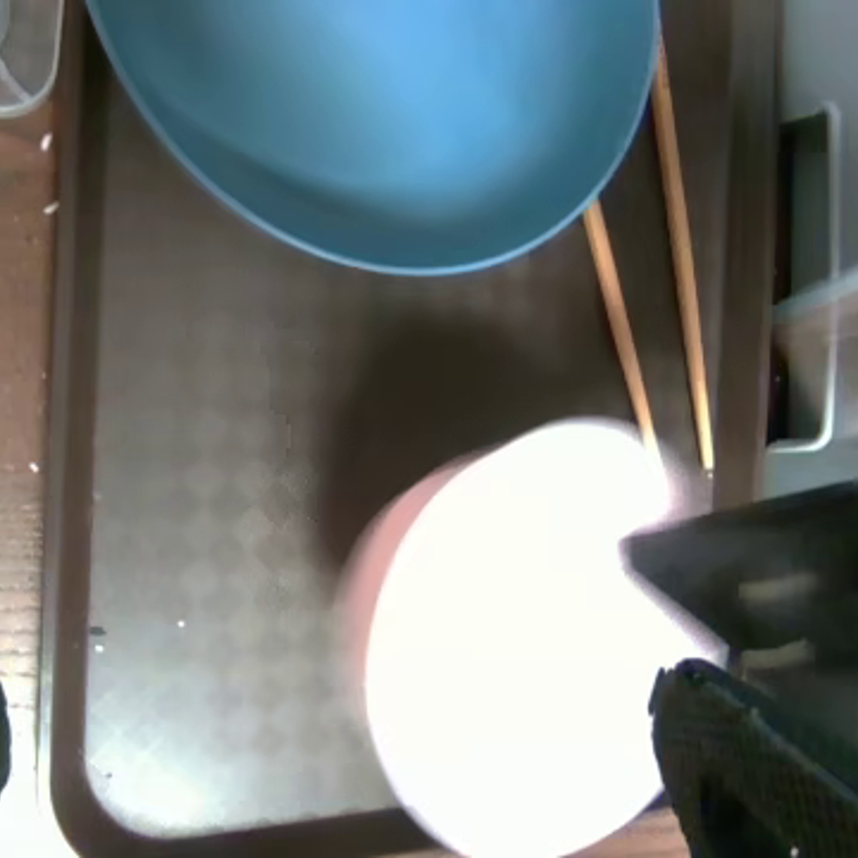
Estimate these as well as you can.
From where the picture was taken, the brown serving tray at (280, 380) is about 281 mm away.
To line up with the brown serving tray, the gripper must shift left.
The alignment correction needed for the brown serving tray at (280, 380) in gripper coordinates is 16 mm to the left and 35 mm down.
